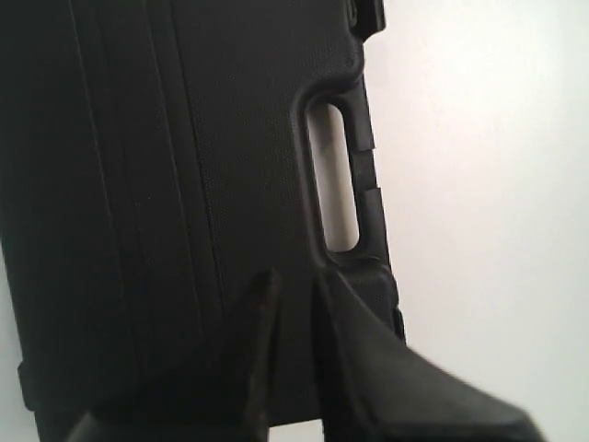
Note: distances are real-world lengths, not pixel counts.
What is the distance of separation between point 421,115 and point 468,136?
0.116 ft

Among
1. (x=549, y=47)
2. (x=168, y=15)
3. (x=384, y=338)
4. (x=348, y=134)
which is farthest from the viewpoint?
(x=549, y=47)

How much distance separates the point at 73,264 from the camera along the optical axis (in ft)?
0.796

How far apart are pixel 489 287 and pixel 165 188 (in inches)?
8.95

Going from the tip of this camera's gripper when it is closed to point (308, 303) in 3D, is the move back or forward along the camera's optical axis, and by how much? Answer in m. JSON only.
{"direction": "forward", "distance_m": 0.131}

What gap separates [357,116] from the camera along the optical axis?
0.869 ft

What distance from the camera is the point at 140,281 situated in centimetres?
24.4

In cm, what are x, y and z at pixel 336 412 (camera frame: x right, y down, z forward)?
(0.8, 4.1, 8.8)

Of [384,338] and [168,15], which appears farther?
[168,15]

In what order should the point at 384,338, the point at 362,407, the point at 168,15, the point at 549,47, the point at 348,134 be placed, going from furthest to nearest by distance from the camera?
1. the point at 549,47
2. the point at 348,134
3. the point at 168,15
4. the point at 384,338
5. the point at 362,407

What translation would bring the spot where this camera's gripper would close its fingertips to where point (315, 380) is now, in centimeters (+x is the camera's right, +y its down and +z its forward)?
(1.1, 6.9, 13.6)

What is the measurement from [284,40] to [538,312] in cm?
25.2

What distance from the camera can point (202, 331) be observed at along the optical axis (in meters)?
0.248

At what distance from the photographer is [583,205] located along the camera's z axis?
0.315 meters

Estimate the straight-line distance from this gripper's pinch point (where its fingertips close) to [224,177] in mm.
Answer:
138

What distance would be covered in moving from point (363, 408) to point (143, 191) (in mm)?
206

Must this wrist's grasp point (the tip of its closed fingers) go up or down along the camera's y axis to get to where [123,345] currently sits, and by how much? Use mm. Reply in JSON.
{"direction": "down", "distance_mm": 46}

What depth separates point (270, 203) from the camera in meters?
0.247

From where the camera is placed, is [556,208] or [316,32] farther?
[556,208]

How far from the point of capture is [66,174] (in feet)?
0.789

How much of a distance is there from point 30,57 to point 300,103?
0.142 m

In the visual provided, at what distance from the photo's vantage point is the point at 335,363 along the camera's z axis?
0.088 meters

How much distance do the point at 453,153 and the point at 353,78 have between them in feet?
0.335

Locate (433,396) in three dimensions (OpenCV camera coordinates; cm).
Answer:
(1.9, 2.6, 6.1)

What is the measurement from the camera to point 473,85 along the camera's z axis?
30.5cm

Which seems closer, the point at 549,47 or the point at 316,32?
the point at 316,32

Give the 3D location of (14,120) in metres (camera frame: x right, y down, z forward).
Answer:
(-0.145, -0.042, 0.238)
